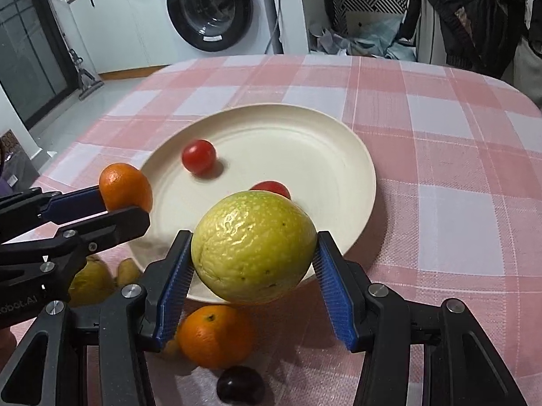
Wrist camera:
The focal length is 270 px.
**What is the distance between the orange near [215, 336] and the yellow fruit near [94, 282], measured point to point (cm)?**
Approximately 9.3 cm.

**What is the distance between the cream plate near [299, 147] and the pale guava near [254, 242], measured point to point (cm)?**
Approximately 15.9 cm.

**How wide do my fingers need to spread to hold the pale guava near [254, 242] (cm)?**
Approximately 4.3 cm.

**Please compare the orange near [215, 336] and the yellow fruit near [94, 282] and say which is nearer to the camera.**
The orange.

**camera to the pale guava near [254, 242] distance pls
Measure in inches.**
Approximately 3.6 in.

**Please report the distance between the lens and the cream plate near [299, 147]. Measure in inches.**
Approximately 9.4 in.

